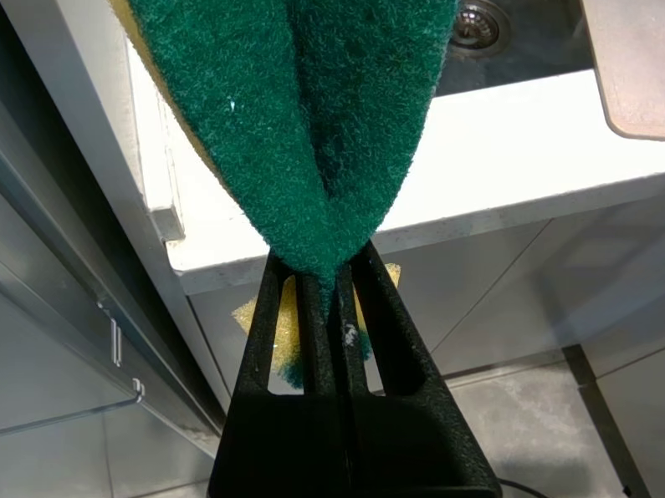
Of pixel column 151, row 122 and pixel column 522, row 327, which has the smaller depth? Reply in plain English. -> It's pixel column 151, row 122.
Of pixel column 554, row 150 and pixel column 615, row 312, which has the smaller depth? Reply in plain English. -> It's pixel column 554, row 150.
Of pixel column 495, row 409 and pixel column 31, row 149, which has the smaller depth? Reply in plain English. -> It's pixel column 31, row 149.
What's the length of the vector from pixel column 31, row 149 to pixel column 554, row 150? Reply in plain English. -> Roughly 0.343 m in a straight line.
distance from camera to pixel column 444, row 149? Reply in plain English. -> Maybe 0.400 m.
How far is it from pixel column 522, row 327 over to pixel column 444, row 149? Reply in plain English. -> They're about 0.532 m apart.
